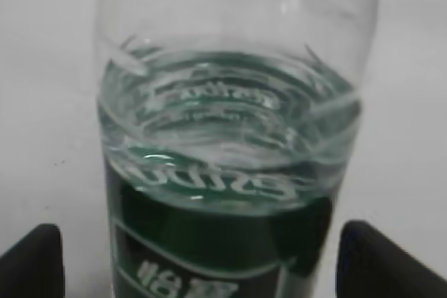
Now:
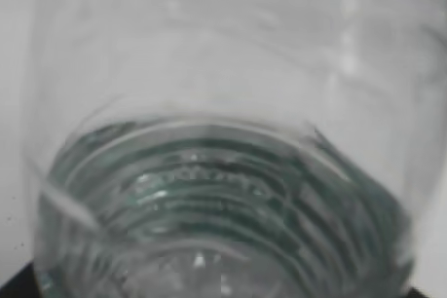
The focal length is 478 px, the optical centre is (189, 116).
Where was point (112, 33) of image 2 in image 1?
[199, 0]
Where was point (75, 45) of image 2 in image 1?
[166, 9]
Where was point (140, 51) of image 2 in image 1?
[224, 17]
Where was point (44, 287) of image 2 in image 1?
on the gripper
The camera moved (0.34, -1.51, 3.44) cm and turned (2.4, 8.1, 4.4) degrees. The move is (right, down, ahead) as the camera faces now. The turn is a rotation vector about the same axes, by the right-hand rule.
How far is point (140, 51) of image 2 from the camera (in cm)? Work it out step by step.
In image 1: (224, 17)
Lens distortion: small
With the camera's turn undone = (224, 17) rotated by (-2.4, -8.1, -4.4) degrees = (149, 38)
Disparity in y = 38 - 51 = -13 px
Pixels from centre = 38 - 116 = -78 px
Depth = (focal length × move down - pixels from centre × move ahead) / disparity = (478 × (-1.51) - (-78) × 3.44) / (-13) = (-721.78 - (-268.32)) / (-13) = -453.46 / (-13) = 34.9 cm
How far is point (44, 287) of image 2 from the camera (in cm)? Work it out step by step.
In image 1: it moves with the camera, so can't triangulate
Depth by eye ≈ 9.0 cm
